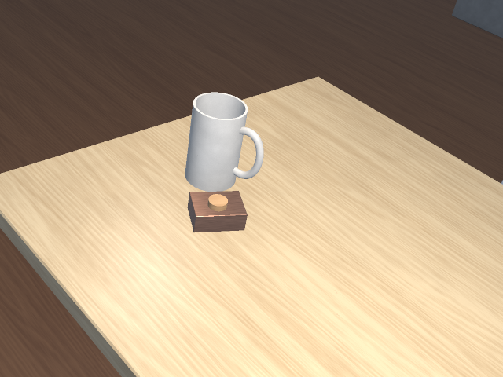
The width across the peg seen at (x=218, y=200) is 2.4cm.
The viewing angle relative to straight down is 54 deg.
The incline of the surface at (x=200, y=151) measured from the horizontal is 90 deg.
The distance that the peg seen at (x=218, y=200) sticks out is 0.8cm.
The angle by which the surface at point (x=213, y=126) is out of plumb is 0 deg.
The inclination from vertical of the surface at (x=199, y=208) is 89 deg.
